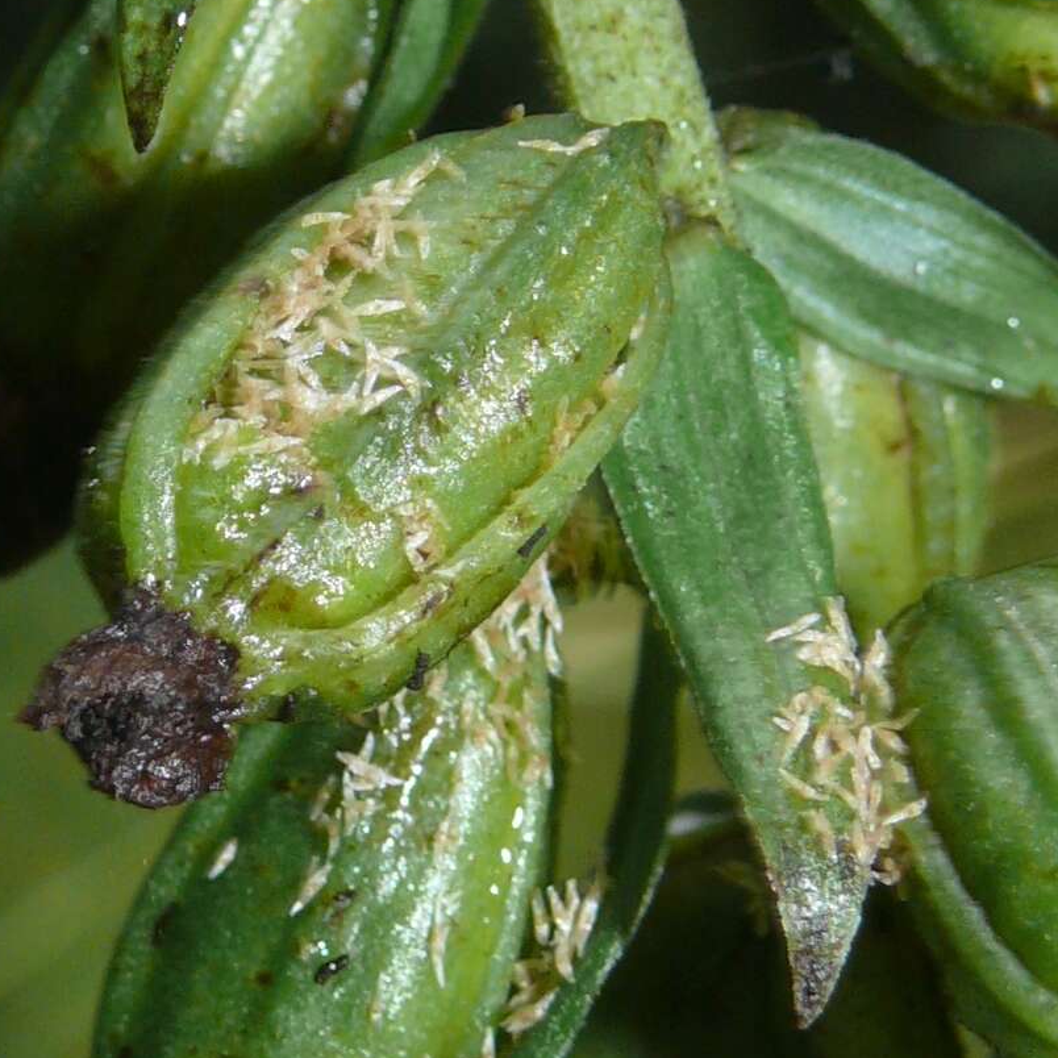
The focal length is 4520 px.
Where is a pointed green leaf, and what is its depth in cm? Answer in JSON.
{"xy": [753, 596], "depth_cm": 7.8}
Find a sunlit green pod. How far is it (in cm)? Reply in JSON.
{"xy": [162, 201], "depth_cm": 8.5}
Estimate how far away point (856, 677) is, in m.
0.077
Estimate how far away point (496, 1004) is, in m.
0.081
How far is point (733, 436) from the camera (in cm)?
7.9
